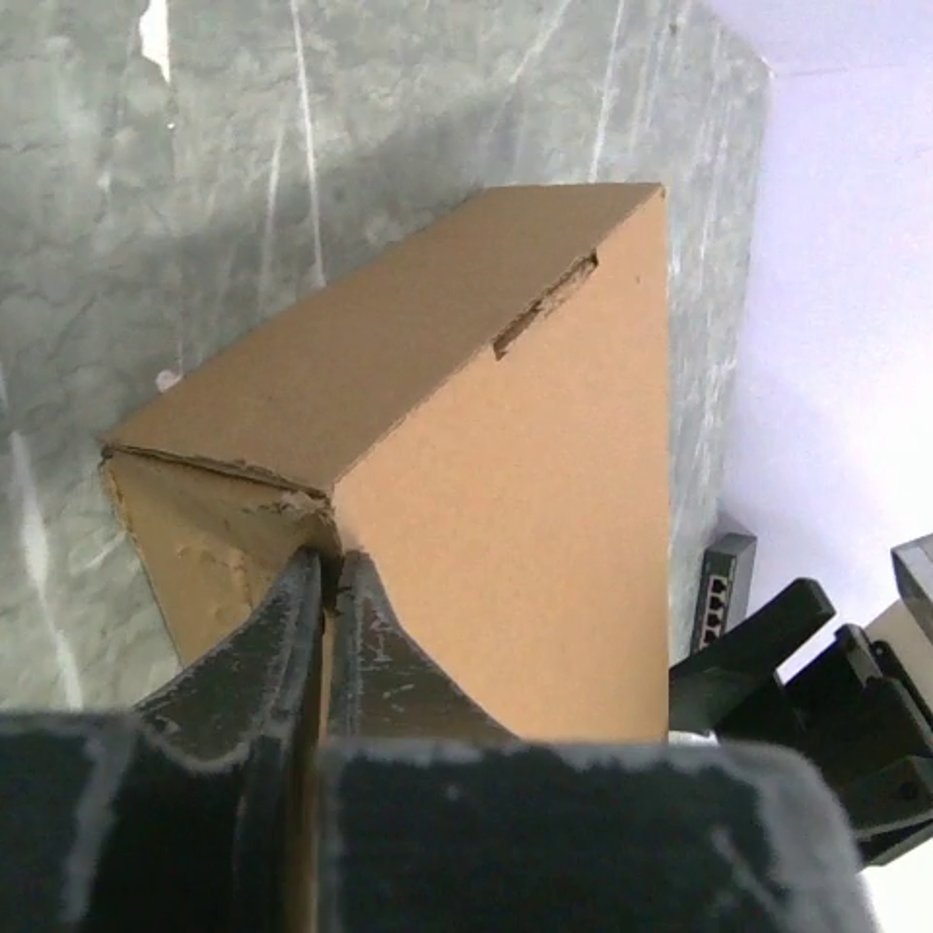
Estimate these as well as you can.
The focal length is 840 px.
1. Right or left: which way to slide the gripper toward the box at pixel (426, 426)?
Right
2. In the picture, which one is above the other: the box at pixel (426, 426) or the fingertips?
The box at pixel (426, 426)
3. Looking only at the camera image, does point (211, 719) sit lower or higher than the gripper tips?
Lower
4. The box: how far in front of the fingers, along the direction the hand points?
28 millimetres
